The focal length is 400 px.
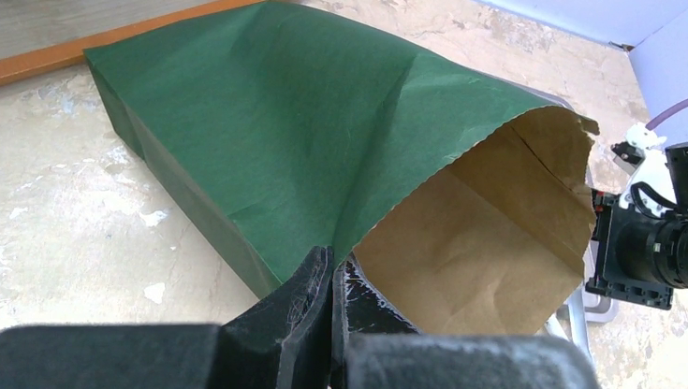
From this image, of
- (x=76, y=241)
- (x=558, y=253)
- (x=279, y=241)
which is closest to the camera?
(x=279, y=241)

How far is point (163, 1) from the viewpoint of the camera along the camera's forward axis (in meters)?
0.48

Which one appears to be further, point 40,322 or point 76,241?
point 76,241

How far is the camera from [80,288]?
342 millimetres

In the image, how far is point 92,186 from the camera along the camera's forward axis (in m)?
0.38

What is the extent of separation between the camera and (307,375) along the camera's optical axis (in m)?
0.06

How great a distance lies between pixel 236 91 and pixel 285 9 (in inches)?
2.75

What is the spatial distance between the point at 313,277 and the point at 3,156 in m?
0.39

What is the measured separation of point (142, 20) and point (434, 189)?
15.02 inches

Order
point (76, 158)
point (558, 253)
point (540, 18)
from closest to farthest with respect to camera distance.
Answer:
point (558, 253) → point (76, 158) → point (540, 18)

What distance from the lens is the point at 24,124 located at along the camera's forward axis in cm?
37.6

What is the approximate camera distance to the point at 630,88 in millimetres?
737

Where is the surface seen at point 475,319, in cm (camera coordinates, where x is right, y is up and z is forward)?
(9.7, -9.2, 29.5)

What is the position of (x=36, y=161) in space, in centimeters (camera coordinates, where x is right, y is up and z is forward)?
(-27.8, 3.0, 36.8)

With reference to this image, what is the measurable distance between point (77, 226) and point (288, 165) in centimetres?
24.4

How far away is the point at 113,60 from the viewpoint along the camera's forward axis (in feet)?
1.08

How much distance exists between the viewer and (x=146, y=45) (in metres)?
0.33

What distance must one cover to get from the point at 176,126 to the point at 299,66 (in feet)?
0.32

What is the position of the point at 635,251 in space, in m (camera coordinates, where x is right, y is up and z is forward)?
(0.258, -0.050, 0.348)

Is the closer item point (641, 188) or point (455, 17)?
point (641, 188)

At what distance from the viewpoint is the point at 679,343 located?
53.2 cm

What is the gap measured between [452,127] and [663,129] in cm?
80.8
